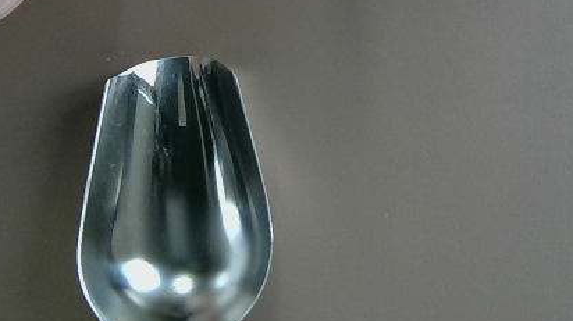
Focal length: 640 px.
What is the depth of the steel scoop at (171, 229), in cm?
32.0
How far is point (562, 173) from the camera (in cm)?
35.0
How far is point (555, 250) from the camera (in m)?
0.349
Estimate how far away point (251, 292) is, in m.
0.317
